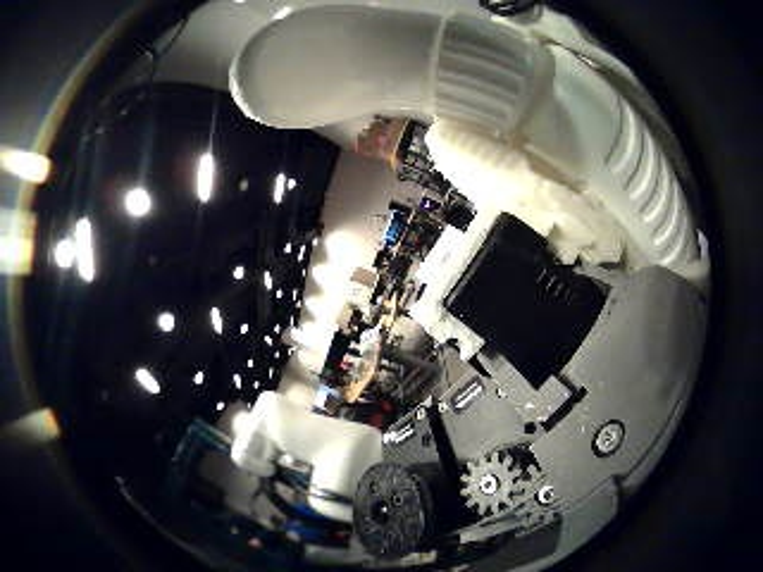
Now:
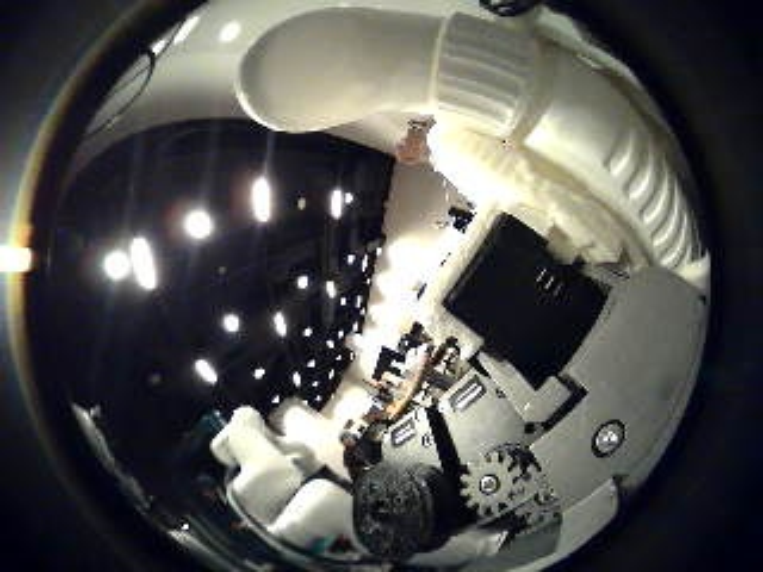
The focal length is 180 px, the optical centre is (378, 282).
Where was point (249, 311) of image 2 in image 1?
[184, 307]
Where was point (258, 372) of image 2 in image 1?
[198, 377]
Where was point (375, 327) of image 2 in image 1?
[312, 320]
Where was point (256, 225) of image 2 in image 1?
[197, 210]
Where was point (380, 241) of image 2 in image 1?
[316, 231]
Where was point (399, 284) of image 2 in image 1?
[337, 276]
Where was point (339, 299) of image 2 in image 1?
[275, 291]
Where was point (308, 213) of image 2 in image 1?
[249, 197]
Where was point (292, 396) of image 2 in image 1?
[236, 400]
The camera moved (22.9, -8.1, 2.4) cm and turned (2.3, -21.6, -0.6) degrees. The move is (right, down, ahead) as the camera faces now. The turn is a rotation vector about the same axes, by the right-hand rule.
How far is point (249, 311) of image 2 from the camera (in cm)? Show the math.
In image 1: (184, 307)
Lens distortion: too large to triangulate
Depth ≈ 333.3 cm
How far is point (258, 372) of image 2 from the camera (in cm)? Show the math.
In image 1: (198, 377)
Lens distortion: too large to triangulate
Depth ≈ 389.1 cm
